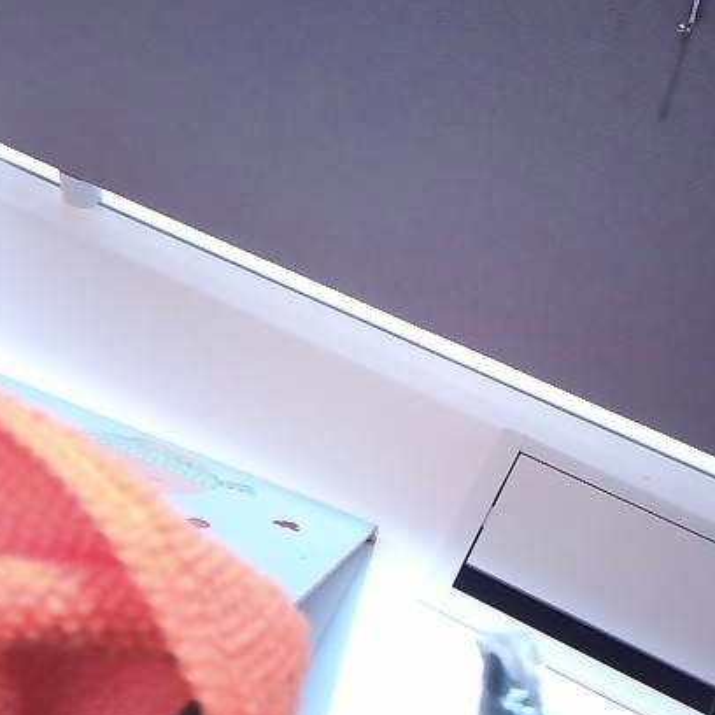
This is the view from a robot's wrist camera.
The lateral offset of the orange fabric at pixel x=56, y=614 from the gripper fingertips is 3.5 cm left.
